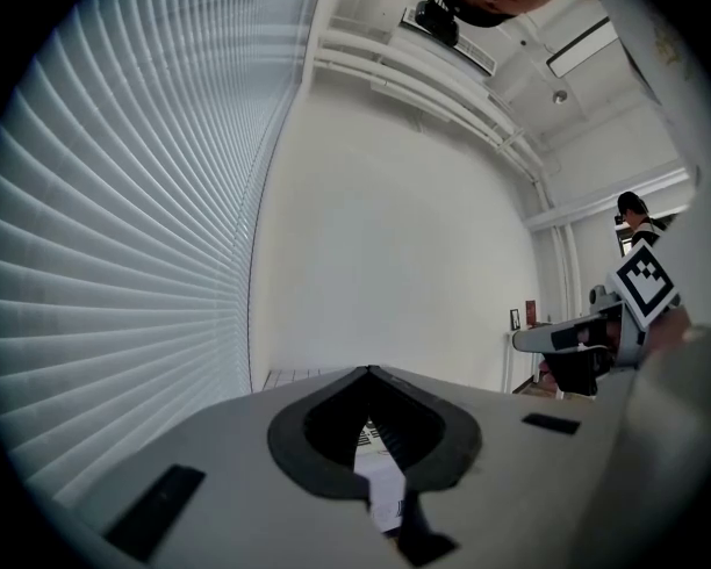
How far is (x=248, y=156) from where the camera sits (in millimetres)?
423

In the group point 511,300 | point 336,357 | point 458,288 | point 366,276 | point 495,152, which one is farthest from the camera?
point 495,152

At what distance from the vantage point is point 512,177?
1.789m

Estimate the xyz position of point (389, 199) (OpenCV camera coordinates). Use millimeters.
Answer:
(220, -558, 1062)

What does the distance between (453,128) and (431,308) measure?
2.215m

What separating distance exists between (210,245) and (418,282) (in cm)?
101.0

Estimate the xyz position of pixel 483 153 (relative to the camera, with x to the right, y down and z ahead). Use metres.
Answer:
(1.634, -1.691, 1.614)

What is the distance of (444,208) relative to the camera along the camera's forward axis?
119.7 cm

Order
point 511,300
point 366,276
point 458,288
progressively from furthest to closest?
point 511,300, point 458,288, point 366,276

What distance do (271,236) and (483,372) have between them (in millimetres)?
1752

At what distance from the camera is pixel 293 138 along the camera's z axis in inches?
36.46

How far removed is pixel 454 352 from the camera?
3.462 feet

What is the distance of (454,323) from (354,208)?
994mm

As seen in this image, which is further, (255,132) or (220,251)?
(255,132)

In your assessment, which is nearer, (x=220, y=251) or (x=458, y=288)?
(x=220, y=251)

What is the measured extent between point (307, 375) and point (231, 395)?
38.9cm

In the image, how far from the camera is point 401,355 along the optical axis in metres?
0.948

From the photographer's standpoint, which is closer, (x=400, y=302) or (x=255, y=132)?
(x=255, y=132)

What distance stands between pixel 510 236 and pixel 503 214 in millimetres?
259

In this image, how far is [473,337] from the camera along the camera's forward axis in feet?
3.676

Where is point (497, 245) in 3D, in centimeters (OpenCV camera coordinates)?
(133.9, -36.8, 135.3)

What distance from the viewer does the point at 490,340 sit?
3.850ft

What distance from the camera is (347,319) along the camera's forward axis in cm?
89.7
